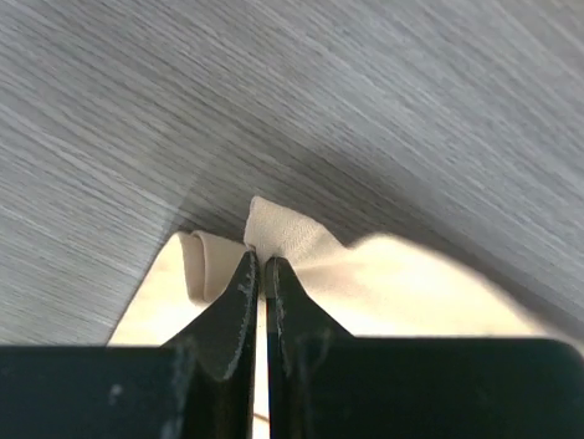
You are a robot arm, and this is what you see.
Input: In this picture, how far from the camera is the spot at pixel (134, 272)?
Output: About 216 mm
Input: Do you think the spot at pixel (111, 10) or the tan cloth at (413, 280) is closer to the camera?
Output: The spot at pixel (111, 10)
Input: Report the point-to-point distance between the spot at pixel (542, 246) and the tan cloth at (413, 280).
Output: About 69 mm
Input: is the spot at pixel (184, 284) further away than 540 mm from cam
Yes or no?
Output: No
